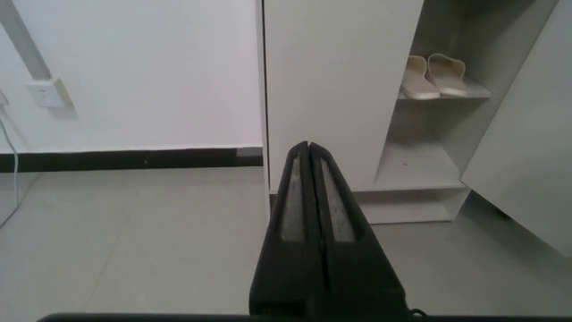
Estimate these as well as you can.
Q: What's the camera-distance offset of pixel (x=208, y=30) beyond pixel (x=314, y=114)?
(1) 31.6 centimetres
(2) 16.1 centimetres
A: 2
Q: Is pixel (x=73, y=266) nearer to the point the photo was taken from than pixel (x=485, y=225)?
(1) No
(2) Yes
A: 2
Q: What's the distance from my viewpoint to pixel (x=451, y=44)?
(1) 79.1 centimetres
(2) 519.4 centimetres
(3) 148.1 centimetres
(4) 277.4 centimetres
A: 1
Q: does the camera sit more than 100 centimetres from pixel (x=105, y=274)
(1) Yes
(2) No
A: 2
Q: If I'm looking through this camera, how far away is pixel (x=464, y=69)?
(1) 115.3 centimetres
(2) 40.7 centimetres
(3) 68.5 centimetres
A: 3
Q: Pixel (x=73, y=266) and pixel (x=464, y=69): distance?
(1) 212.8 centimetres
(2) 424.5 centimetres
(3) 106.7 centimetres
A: 3
